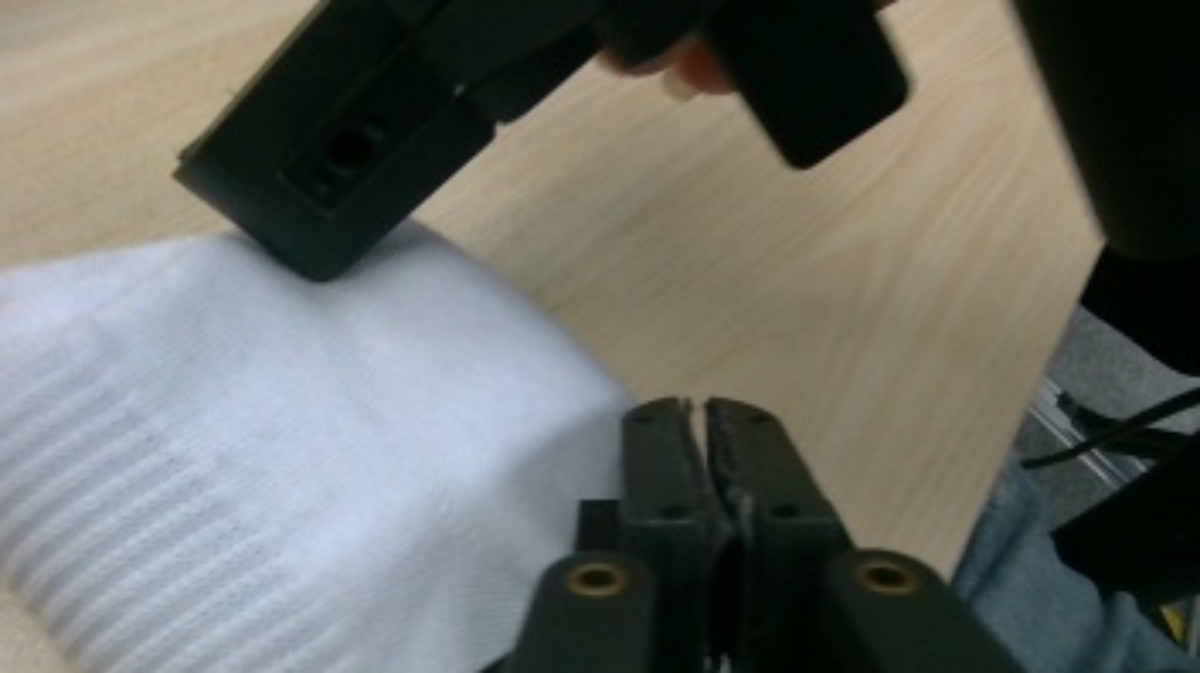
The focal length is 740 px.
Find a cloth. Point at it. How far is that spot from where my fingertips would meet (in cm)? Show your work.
Where the fingertips would meet: pixel (698, 457), depth ≈ 11.4 cm
Cloth: pixel (256, 494), depth ≈ 8.7 cm
Forward = object depth - fingertip depth = 8.7 - 11.4 = -2.7 cm
Right of the fingertips ≈ -5.4 cm
Down from the fingertips ≈ 0.3 cm
Total distance = √(forward² + right² + down²) = √((-2.7)² + (-5.4)² + 0.3²) = 6.0 cm
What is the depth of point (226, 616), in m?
0.082
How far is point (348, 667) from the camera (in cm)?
8.6
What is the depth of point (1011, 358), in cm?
21.1
